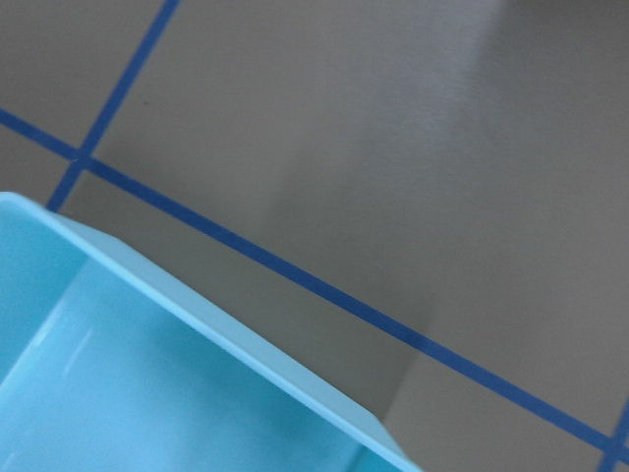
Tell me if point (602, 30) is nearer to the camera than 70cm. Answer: Yep
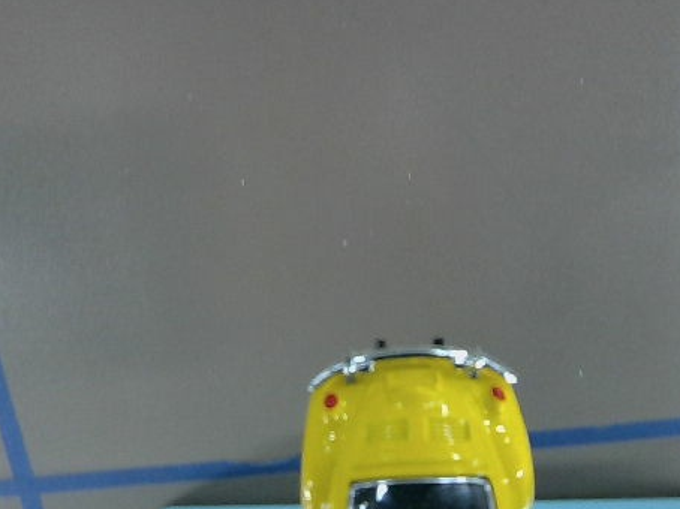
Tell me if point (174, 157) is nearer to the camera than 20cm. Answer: Nope
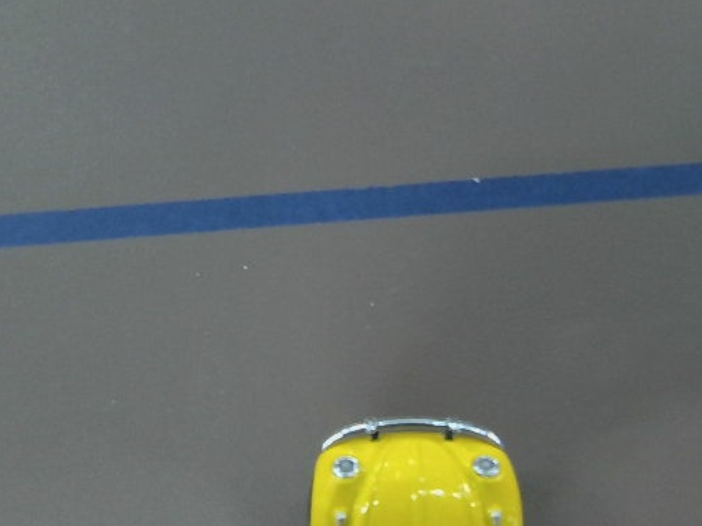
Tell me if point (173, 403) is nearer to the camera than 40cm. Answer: Yep
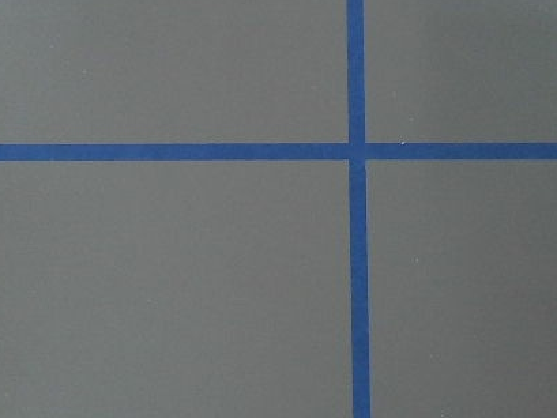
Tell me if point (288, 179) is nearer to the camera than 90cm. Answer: Yep
